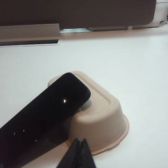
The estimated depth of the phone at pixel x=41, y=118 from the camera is 239 millimetres.
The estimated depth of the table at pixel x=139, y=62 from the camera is 466 millimetres.
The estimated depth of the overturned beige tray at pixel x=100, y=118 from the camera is 227 millimetres.
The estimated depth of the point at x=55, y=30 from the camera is 719 millimetres.
